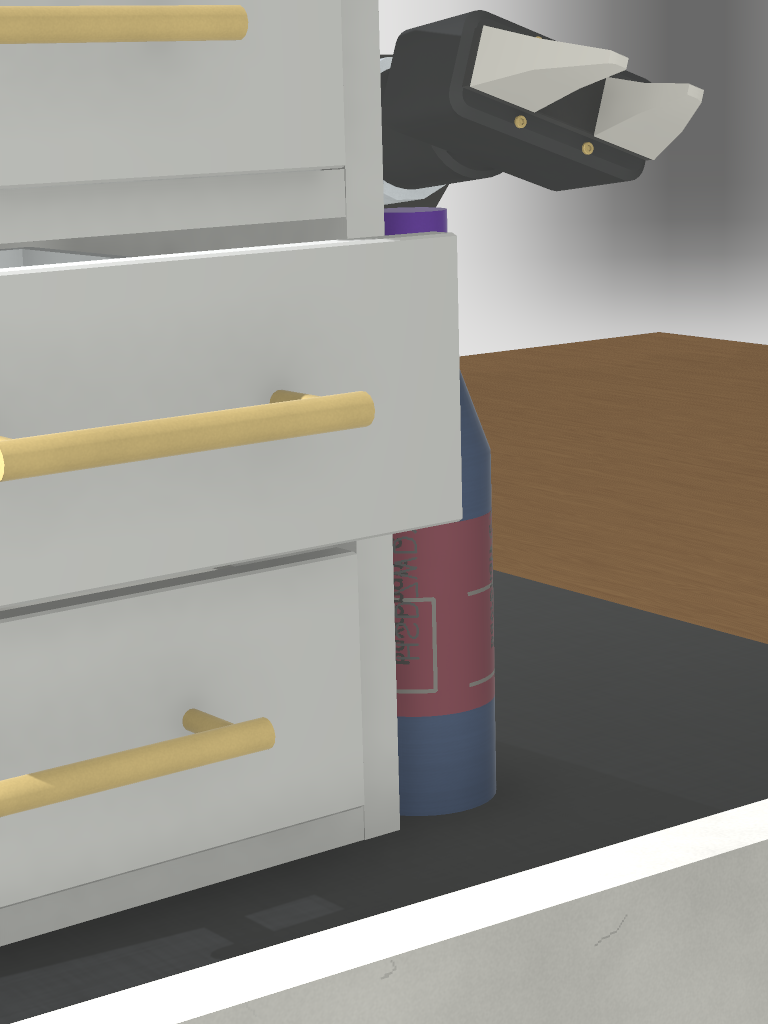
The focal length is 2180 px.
Operator: From where this photo was taken, how far away is the spot at [257, 538] (centimeters)?
Robot: The spot at [257, 538] lies at roughly 68.1 cm from the camera.
Operator: Please tell me the depth of the spot at [727, 603] as seen from the camera. Answer in centimeters.
Robot: The distance from the camera to the spot at [727, 603] is 362.9 cm.
Operator: How far is the spot at [45, 787] from me, looking through this camera (centimeters)?
Robot: Looking through the camera, the spot at [45, 787] is about 67.5 cm away.
Operator: What's the range from the camera to the spot at [255, 718] (centimeters)?
Robot: From the viewpoint of this photo, the spot at [255, 718] is 76.5 cm away.
